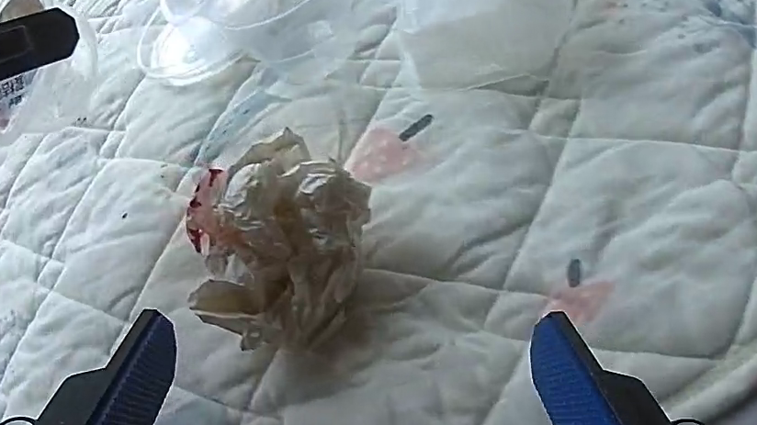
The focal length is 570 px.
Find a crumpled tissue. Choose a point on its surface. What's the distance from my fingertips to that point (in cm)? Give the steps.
Where the fingertips would meet: pixel (357, 326), depth ~ 12.9 cm
Crumpled tissue: pixel (289, 244), depth ~ 16.9 cm
Forward = object depth - fingertip depth = 16.9 - 12.9 = 4.0 cm
Right of the fingertips ~ -2.0 cm
Down from the fingertips ~ -1.4 cm
Total distance = sqrt(forward**2 + right**2 + down**2) = sqrt(4.0**2 + (-2.0)**2 + (-1.4)**2) = 4.7 cm
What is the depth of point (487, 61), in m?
0.22
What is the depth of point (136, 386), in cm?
9.4
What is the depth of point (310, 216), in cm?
16.7
